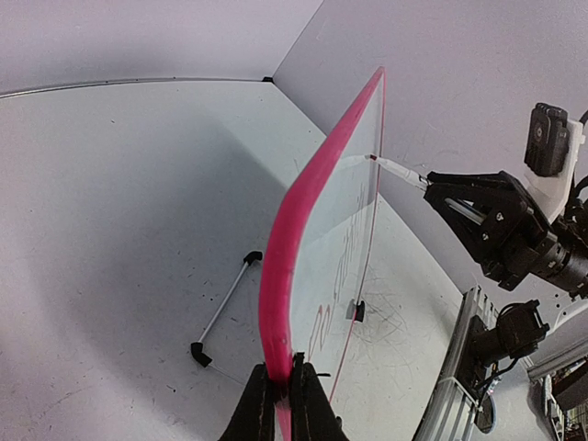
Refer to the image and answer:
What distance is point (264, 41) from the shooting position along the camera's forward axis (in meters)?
0.66

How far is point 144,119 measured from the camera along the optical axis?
1.430ft

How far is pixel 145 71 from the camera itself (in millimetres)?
515

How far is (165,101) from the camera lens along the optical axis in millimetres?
489

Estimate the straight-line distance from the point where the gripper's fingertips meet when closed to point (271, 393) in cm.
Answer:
1.7

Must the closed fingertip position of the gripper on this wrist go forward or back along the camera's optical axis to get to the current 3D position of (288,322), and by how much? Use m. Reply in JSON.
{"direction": "back", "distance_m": 0.023}

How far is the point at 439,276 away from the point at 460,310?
91mm

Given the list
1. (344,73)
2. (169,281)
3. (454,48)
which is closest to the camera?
(169,281)

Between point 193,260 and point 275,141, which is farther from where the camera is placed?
point 275,141

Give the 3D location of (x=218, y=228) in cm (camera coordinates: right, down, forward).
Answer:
(-8.5, 1.7, 38.6)

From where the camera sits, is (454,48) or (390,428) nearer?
(390,428)

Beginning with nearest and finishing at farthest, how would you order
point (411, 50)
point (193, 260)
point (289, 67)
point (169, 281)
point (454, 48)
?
point (169, 281), point (193, 260), point (454, 48), point (411, 50), point (289, 67)

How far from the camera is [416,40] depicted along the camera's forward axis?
22.01 inches

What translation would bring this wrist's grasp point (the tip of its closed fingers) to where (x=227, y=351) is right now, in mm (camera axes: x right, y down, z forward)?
(-60, 86, 199)

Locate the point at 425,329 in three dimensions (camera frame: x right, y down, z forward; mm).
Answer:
(239, 196, 475)

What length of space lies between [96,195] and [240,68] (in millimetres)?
506

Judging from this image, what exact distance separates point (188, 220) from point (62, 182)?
0.539ft

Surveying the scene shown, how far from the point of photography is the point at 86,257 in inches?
10.60

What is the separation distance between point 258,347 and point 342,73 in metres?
0.62

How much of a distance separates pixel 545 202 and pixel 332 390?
0.29 metres

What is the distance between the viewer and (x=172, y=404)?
0.755ft

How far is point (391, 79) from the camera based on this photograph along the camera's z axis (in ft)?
2.03

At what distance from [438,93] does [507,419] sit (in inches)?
27.30

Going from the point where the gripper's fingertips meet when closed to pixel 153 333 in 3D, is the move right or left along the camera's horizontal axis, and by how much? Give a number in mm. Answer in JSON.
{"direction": "left", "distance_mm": 125}

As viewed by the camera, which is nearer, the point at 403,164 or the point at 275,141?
the point at 275,141

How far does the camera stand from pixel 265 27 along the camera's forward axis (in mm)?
620

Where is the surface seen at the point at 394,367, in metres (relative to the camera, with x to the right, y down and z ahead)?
(0.153, 0.214, 0.388)
